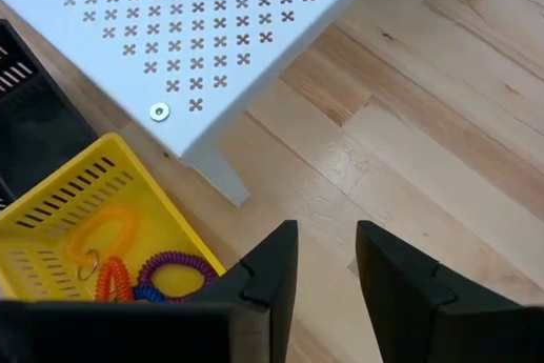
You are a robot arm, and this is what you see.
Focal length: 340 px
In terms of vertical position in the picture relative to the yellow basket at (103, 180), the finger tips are further down.
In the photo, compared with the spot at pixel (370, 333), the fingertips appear higher.
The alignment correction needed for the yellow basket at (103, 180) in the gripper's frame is 16.1cm to the left and 4.2cm down.
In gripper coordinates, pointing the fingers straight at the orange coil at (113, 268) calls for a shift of 14.2cm to the left and 9.4cm down.
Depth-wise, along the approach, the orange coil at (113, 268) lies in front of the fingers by 11.1cm.
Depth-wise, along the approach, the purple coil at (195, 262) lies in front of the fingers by 12.7cm.
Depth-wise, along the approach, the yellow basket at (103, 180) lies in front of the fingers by 15.3cm.
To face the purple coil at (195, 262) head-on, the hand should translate 8.7cm to the left and 9.9cm down.
